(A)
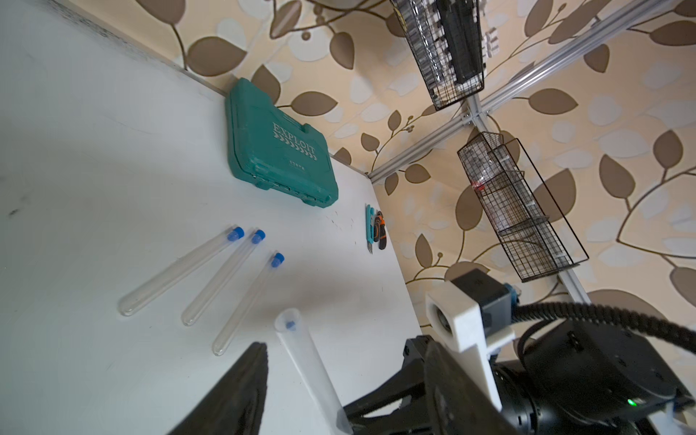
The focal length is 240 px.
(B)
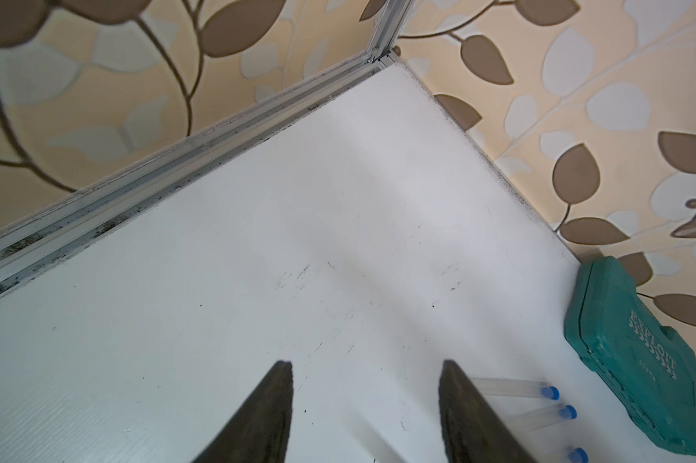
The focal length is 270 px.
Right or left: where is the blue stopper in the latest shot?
right
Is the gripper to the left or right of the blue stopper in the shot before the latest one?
right
